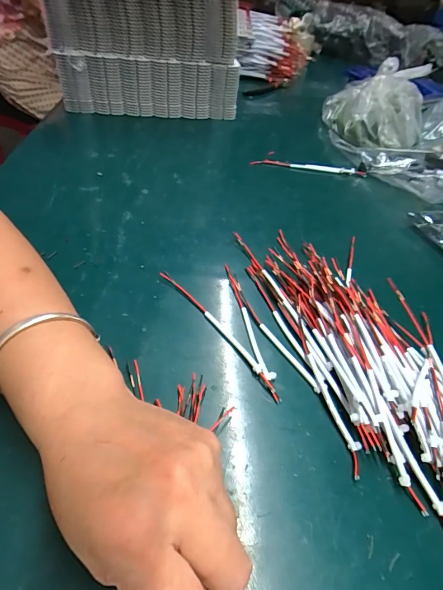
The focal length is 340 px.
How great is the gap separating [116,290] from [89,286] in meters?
0.024

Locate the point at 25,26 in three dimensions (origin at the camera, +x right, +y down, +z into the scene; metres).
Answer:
(-0.546, -0.746, 0.943)

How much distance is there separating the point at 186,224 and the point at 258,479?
27.4cm

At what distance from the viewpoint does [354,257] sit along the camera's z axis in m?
0.381

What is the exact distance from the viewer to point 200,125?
0.608m

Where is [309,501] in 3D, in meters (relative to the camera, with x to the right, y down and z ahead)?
(0.055, 0.129, 0.212)

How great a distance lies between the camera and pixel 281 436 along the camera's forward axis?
23.8cm

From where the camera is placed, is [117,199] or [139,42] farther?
[139,42]

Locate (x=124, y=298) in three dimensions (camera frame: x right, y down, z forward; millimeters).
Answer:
(-90, 4, 313)

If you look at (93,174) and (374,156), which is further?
(374,156)

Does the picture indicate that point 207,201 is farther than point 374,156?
No

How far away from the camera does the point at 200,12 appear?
1.712 feet

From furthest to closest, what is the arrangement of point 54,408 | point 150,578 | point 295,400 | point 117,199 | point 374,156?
point 374,156 → point 117,199 → point 295,400 → point 54,408 → point 150,578

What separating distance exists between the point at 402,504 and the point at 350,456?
39 mm

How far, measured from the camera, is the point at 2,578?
175 mm

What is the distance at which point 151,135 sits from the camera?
557 millimetres

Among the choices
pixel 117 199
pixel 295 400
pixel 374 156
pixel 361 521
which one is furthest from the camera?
pixel 374 156

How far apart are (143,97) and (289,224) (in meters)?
0.373

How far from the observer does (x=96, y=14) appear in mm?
499

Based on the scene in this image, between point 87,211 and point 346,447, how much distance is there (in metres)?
0.353

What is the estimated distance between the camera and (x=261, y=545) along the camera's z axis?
0.634 ft

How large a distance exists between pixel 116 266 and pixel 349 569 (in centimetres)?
29.4

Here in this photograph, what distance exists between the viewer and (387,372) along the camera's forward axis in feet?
0.825
